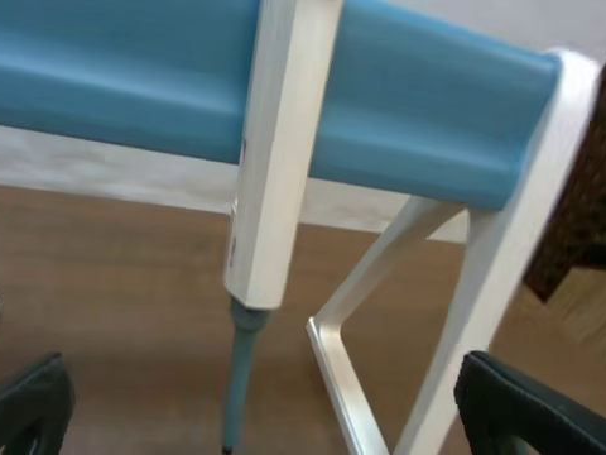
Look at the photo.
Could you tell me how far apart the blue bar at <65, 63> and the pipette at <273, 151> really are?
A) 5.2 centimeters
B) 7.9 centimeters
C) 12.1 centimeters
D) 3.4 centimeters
B
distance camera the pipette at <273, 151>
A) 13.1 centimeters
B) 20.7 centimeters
A
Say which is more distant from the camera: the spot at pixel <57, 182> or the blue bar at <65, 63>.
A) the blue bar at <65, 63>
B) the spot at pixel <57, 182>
B
